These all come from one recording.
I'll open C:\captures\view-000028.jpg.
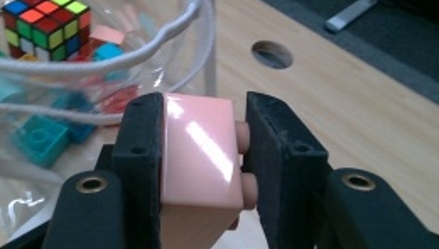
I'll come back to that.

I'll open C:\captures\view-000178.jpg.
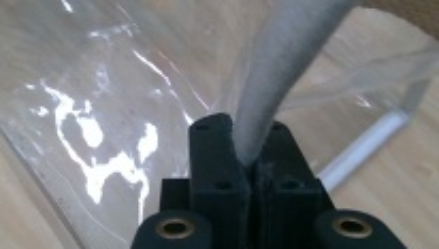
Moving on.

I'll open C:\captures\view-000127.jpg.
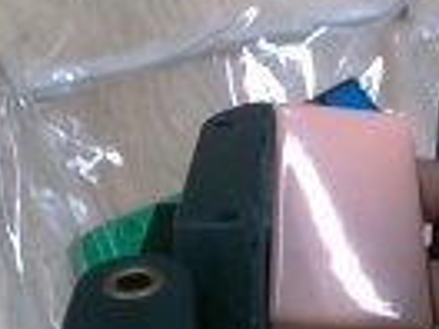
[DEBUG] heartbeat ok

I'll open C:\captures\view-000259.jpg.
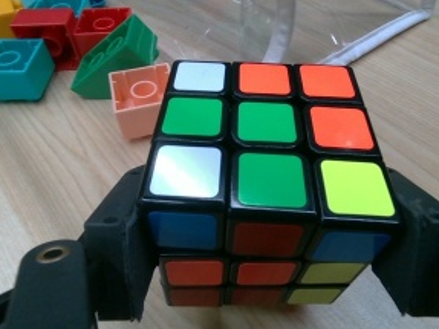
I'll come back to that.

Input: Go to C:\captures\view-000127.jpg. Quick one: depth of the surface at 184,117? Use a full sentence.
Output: Relative to the camera, the surface at 184,117 sits at a depth of 31.1 centimetres.
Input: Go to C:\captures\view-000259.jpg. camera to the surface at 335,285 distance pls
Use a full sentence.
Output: The estimated depth of the surface at 335,285 from the camera is 8.7 centimetres.
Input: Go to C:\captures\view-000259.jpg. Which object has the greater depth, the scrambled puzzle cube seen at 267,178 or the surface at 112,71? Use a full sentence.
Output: Given the scrambled puzzle cube seen at 267,178 and the surface at 112,71, the farther one from the lens is the surface at 112,71.
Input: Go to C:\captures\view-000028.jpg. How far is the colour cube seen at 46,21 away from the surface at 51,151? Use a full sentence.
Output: From the colour cube seen at 46,21 to the surface at 51,151 it is 11.4 centimetres.
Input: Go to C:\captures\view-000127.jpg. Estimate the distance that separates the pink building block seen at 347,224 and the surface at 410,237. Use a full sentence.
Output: The vector from the pink building block seen at 347,224 to the surface at 410,237 has a length of 0.8 centimetres.
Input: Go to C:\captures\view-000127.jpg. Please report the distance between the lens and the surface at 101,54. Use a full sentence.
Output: Measured from the camera, the surface at 101,54 is 31.8 centimetres away.
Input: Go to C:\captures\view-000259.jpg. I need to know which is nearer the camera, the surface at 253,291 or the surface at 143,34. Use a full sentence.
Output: Out of the surface at 253,291 and the surface at 143,34, closest to the camera is the surface at 253,291.
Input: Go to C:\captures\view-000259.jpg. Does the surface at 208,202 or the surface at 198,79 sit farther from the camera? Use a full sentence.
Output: Between the surface at 208,202 and the surface at 198,79, the greater distance from the camera belongs to the surface at 198,79.
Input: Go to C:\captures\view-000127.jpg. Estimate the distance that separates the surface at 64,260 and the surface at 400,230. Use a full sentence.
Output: The distance from the surface at 64,260 to the surface at 400,230 is 21.5 centimetres.
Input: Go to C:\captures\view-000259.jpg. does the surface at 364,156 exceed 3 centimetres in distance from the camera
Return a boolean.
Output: true
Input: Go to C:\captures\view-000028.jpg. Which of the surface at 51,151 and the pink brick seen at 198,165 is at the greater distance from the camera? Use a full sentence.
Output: Between the surface at 51,151 and the pink brick seen at 198,165, the greater distance from the camera belongs to the surface at 51,151.
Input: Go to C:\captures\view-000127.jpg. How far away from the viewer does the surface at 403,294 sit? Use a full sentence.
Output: The surface at 403,294 appears at a camera distance of 8.3 centimetres.
